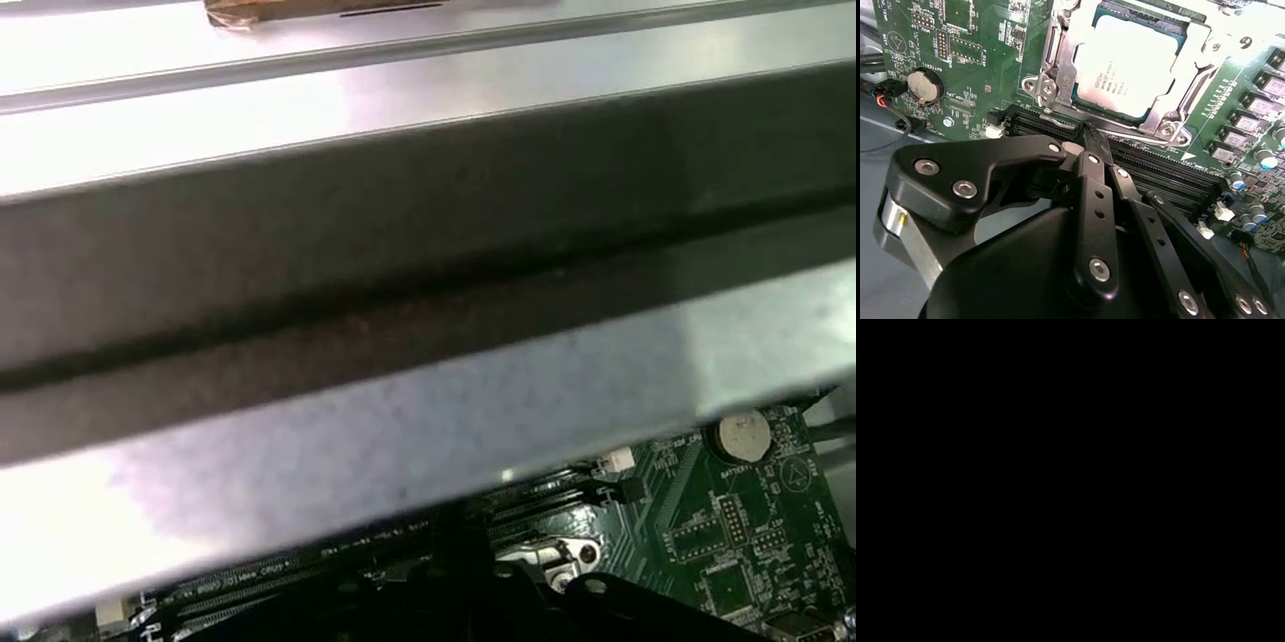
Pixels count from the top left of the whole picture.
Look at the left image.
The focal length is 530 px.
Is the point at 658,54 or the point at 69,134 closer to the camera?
the point at 69,134

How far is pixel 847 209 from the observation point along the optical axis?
1.26 inches

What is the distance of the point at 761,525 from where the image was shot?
0.185 meters

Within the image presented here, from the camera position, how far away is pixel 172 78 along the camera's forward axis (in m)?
0.199

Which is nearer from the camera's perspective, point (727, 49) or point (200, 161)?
point (200, 161)

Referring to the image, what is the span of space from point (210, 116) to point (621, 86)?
6.63 inches

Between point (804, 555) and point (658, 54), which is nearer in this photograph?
point (804, 555)

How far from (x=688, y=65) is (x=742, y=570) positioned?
208 mm

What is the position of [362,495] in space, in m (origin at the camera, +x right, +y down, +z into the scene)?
(-0.003, 0.008, 0.026)

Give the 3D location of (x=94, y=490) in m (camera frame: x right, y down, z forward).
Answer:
(-0.015, 0.007, 0.024)

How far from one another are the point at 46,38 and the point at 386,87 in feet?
0.417

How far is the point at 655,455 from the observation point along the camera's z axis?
0.606 ft

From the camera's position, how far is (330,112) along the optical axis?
0.205 metres

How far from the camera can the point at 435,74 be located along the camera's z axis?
0.706ft

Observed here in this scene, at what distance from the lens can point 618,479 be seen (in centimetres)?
16.9

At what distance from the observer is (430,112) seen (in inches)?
8.31

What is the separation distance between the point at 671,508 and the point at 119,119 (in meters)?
0.241
